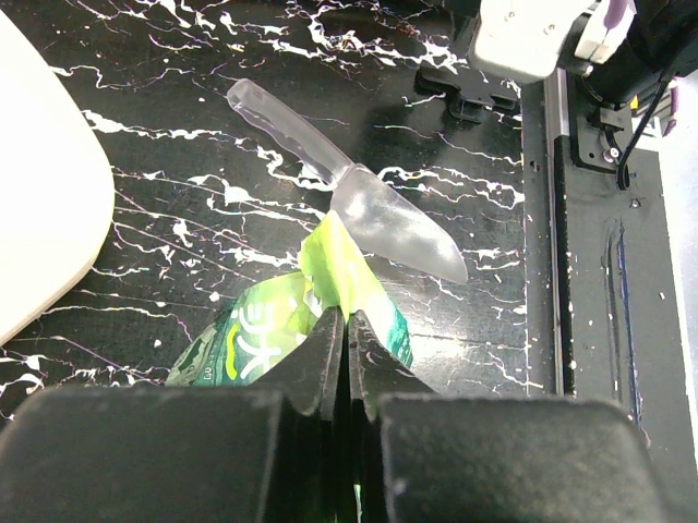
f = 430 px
Find the real distance, not the image one, between the point at (107, 171) and the point at (360, 324).
Close to 7.1 inches.
Find the real distance, not the image one, between the point at (402, 94) and the point at (589, 314).
Close to 10.3 inches.
Find the real distance, not the image one, between the point at (632, 77) and the point at (618, 233).
Close to 5.7 inches.
Tell me whether the point at (632, 77) is closer to the camera than the point at (107, 171).
No
